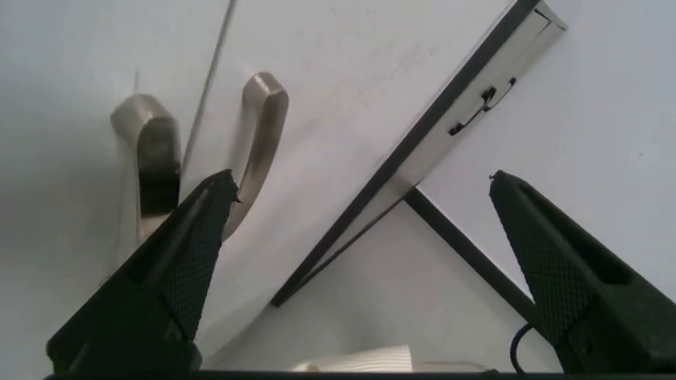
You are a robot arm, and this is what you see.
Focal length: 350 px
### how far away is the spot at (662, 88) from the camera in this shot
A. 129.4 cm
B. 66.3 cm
B

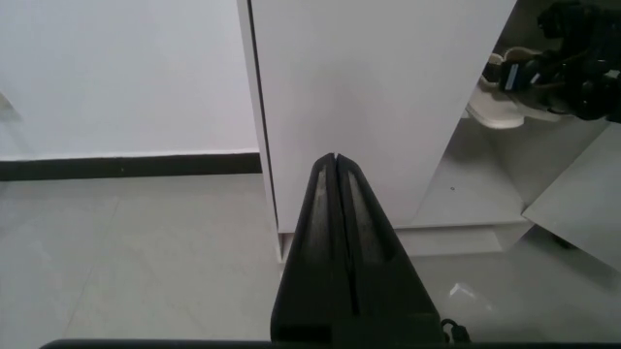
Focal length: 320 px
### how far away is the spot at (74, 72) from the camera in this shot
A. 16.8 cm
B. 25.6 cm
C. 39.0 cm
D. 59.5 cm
D

